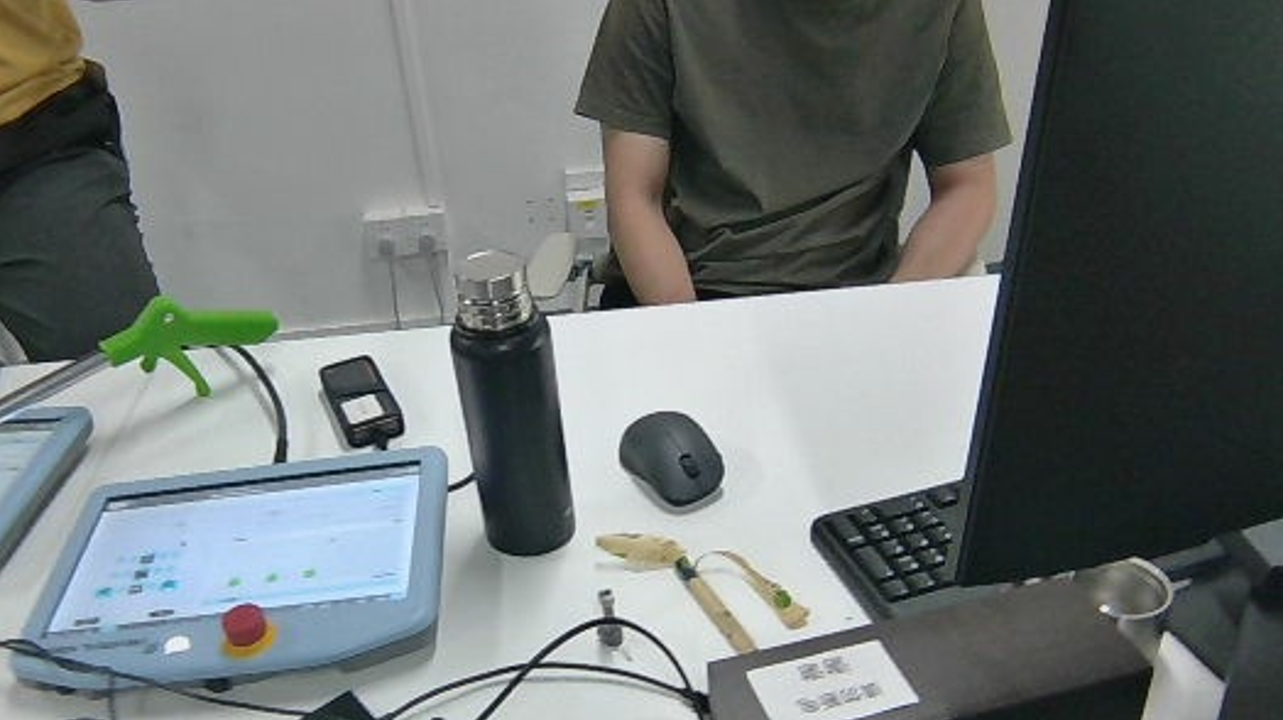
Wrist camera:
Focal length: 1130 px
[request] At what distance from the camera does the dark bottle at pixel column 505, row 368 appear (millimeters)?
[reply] ~758 mm.
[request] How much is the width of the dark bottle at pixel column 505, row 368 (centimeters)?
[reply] ~6.4 cm.
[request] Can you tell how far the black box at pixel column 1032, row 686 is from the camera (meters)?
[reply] ~0.605 m.
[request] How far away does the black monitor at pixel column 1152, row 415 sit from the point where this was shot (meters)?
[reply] ~0.529 m.
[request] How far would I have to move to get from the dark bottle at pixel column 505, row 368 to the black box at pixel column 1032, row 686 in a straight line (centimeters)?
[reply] ~37.1 cm.
